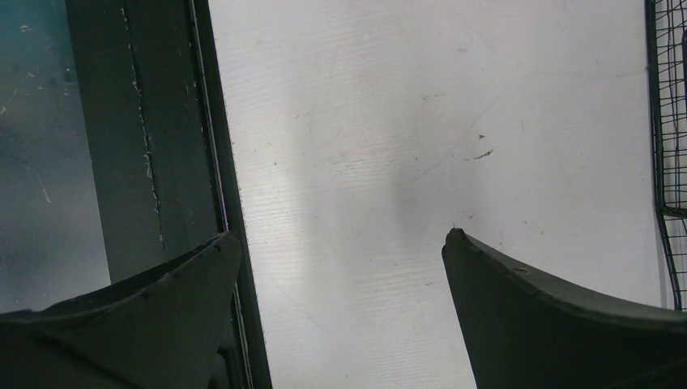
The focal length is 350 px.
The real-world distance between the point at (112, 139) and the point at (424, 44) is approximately 0.323 m.
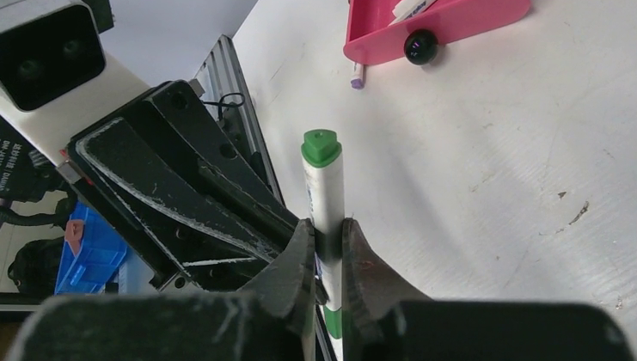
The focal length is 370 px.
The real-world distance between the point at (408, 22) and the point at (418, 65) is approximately 0.051 m.
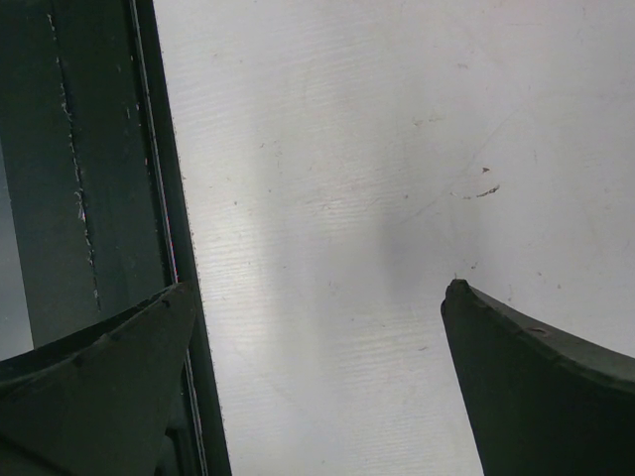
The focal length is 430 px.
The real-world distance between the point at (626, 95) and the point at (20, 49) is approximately 0.474 m.
